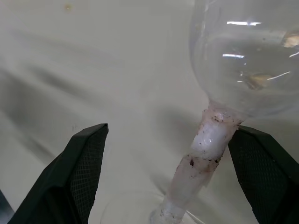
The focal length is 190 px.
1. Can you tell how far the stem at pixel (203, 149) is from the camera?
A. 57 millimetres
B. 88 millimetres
B.
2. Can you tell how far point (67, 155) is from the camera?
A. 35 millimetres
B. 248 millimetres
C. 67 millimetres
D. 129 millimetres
C.
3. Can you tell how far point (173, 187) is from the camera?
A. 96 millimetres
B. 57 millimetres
A.
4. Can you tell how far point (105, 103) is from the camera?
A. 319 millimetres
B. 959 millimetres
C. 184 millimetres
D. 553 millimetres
C.
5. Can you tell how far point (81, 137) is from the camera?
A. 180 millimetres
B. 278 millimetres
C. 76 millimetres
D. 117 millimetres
C.
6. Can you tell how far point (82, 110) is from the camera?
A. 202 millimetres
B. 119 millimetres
A.
